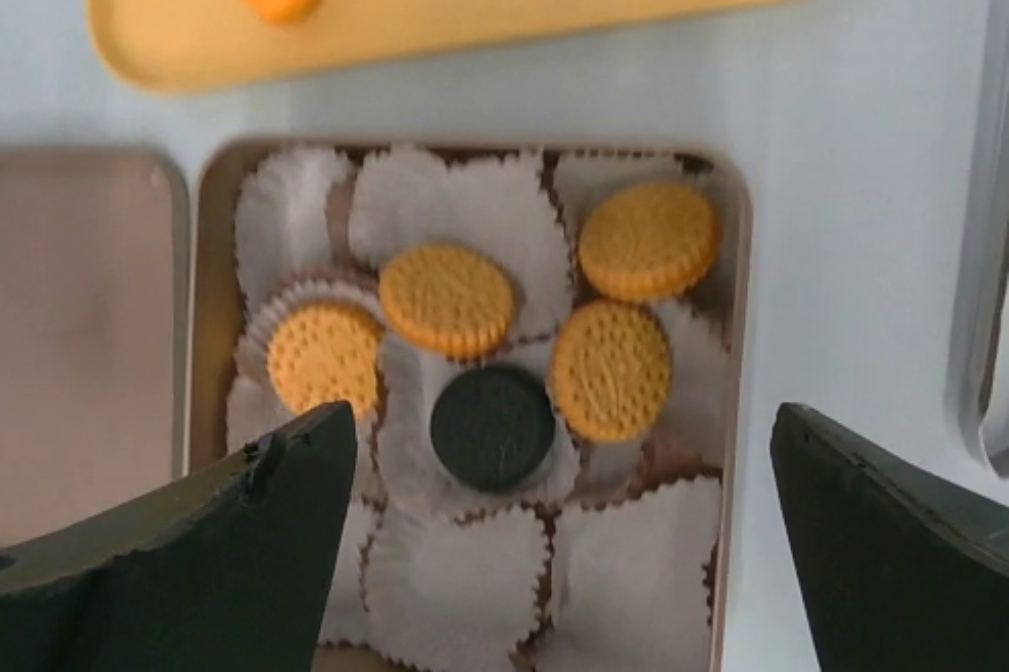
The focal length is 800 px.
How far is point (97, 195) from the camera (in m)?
0.340
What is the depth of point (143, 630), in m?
0.079
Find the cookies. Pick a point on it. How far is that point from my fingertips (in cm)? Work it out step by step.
Where the fingertips would meet: at (562, 424), depth: about 14.9 cm
Cookies: at (611, 364), depth: about 26.8 cm
Forward = object depth - fingertip depth = 26.8 - 14.9 = 11.9 cm
Right of the fingertips: about 1.6 cm
Down from the fingertips: about -0.7 cm
Distance = sqrt(forward^2 + right^2 + down^2) = sqrt(11.9^2 + 1.6^2 + (-0.7)^2) = 12.0 cm
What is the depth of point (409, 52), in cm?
30.3
